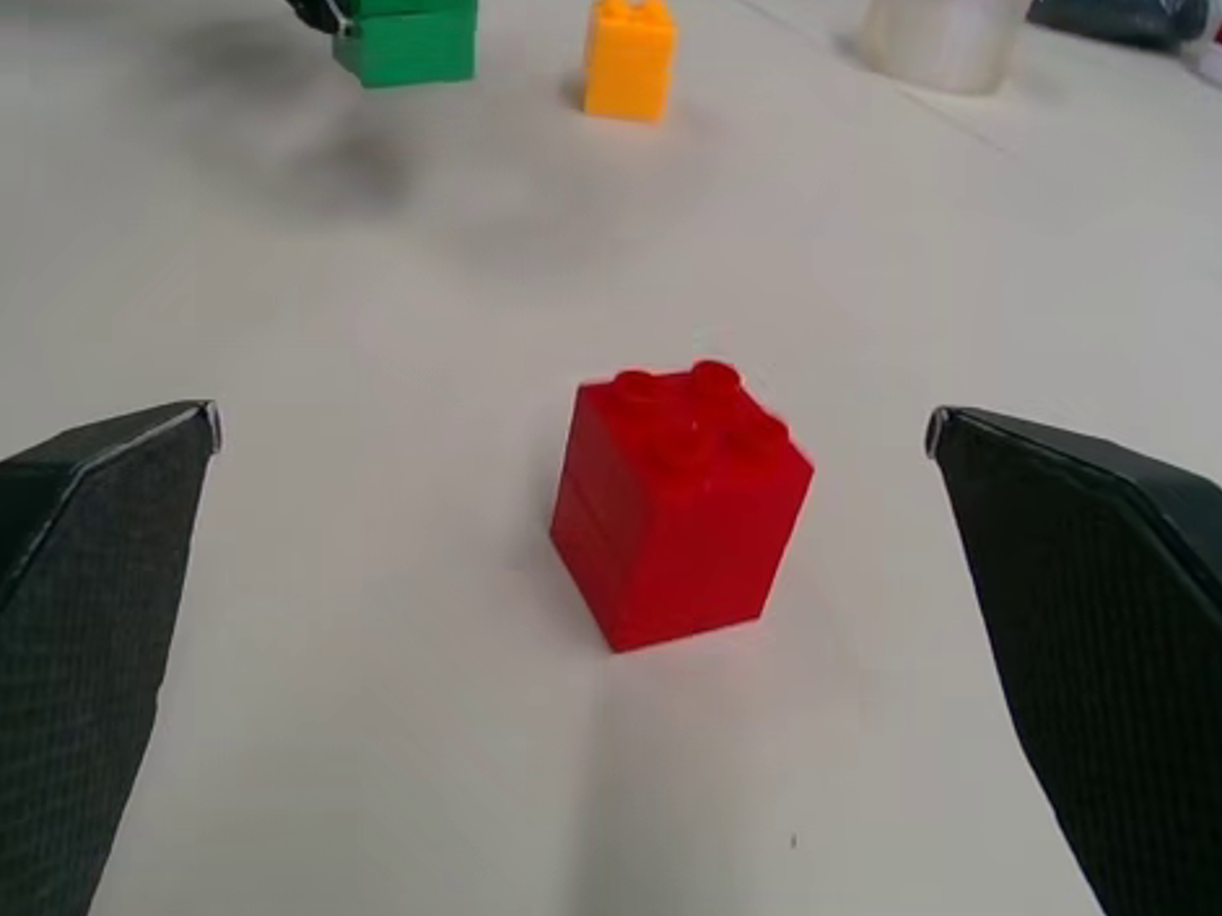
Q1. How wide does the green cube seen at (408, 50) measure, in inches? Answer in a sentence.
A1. The width of the green cube seen at (408, 50) is 0.7 in.

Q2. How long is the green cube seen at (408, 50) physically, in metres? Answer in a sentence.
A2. Physically, the green cube seen at (408, 50) is about 0.038 m in length.

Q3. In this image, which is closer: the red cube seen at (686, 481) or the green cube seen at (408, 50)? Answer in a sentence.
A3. Between the red cube seen at (686, 481) and the green cube seen at (408, 50), the lens is nearest to the red cube.

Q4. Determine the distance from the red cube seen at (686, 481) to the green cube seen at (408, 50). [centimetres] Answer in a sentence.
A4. The straight-line distance between the red cube seen at (686, 481) and the green cube seen at (408, 50) is 16.3 cm.

